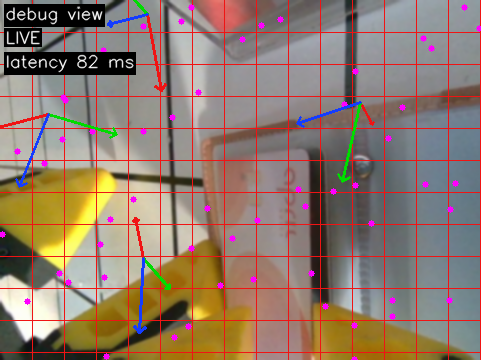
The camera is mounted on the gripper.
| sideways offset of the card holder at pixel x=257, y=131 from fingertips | Left: 0.8 centimeters. |
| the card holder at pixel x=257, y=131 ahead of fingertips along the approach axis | 6.1 centimeters. |
